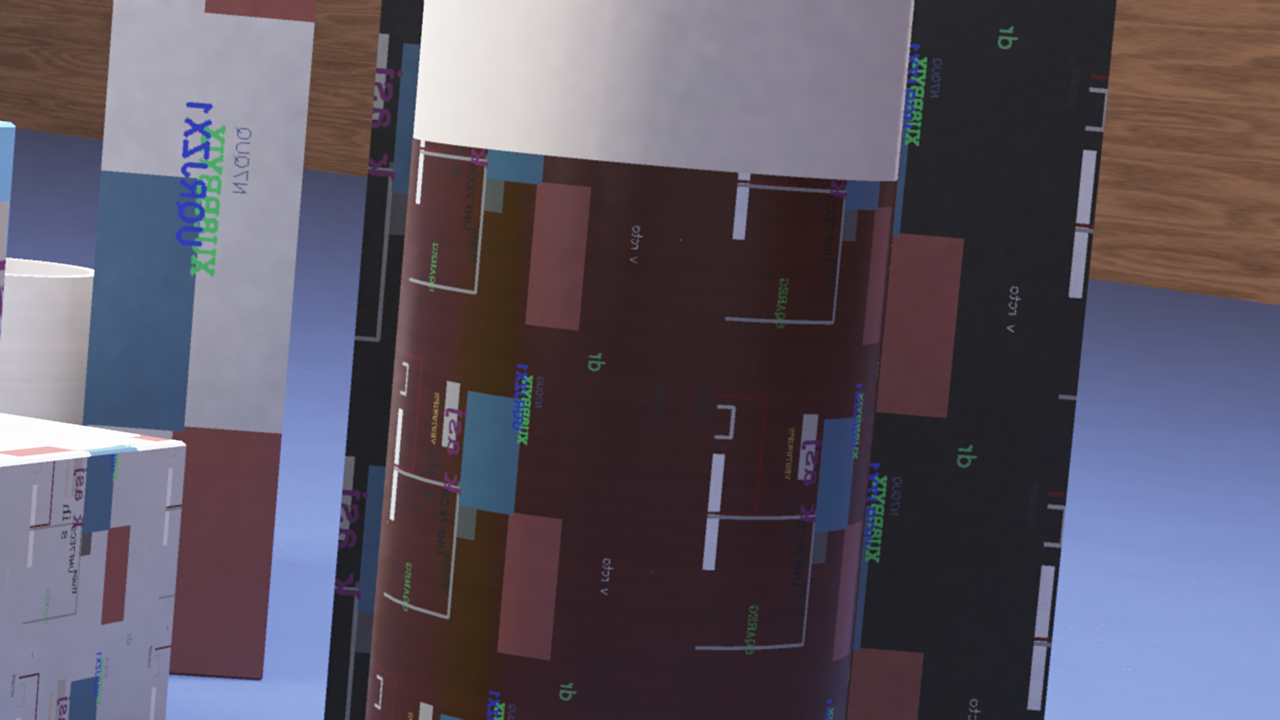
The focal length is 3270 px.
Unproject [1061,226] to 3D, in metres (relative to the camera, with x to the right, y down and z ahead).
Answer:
(0.091, -0.029, 0.705)

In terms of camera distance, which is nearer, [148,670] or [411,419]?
[411,419]

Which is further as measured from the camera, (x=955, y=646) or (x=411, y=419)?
(x=955, y=646)

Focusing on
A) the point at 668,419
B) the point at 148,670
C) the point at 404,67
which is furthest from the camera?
the point at 148,670

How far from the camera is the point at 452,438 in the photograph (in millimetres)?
567

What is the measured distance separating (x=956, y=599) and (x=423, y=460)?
0.178m

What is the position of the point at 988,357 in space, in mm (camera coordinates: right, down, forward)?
(75, -1, 707)

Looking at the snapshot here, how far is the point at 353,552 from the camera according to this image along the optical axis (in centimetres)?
70.4

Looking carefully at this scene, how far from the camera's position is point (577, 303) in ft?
1.815

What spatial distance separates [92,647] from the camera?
770mm

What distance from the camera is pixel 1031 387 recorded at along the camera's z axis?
2.323ft

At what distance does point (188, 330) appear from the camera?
2.818ft

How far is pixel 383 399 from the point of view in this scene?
2.301 feet

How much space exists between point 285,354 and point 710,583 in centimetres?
32.3

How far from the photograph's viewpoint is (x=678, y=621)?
0.558 meters

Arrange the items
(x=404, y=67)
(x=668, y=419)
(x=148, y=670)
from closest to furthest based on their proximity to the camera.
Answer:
1. (x=668, y=419)
2. (x=404, y=67)
3. (x=148, y=670)

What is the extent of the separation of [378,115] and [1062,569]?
22.56 inches

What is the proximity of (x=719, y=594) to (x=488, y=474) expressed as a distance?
0.045 m

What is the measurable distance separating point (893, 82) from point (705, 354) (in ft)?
0.204

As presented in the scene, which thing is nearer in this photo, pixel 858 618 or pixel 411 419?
pixel 411 419

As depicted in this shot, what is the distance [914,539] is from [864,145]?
162 mm

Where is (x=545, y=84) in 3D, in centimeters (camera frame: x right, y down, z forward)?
(-1.6, -4.7, 55.3)

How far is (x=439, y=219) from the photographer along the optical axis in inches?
22.46
